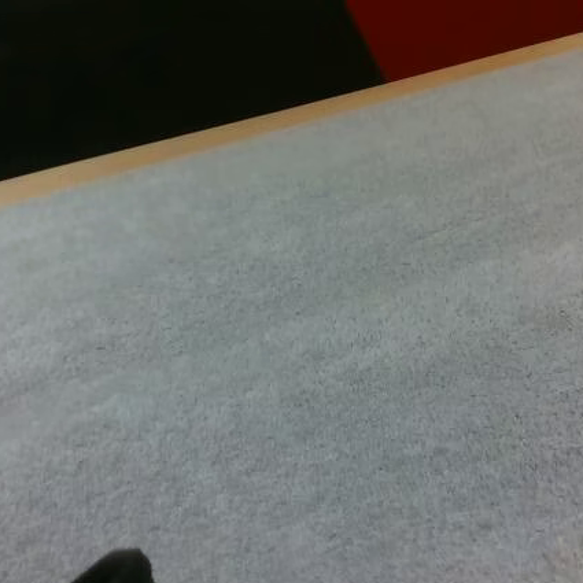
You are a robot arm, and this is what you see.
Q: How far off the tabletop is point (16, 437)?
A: 0.0 cm
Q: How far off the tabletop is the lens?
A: 32.5 cm
